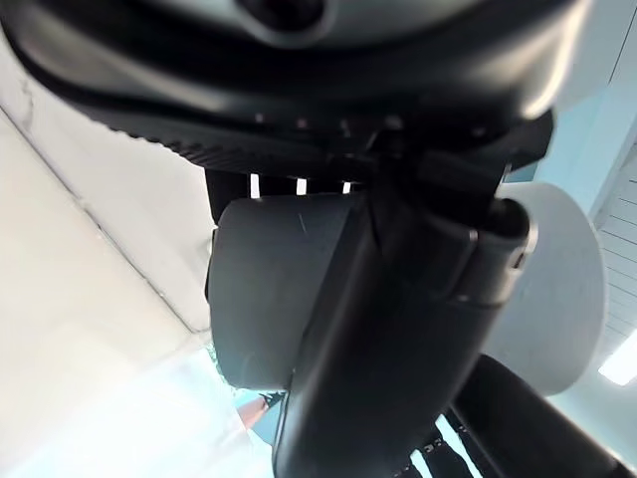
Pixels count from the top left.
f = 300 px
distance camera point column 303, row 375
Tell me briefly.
0.067 m, roughly.

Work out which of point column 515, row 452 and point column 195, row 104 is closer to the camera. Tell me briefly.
Point column 195, row 104 is closer to the camera.

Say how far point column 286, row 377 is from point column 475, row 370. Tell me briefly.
It comes to 0.052 m.

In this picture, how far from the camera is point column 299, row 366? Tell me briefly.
Estimated at 0.072 m.

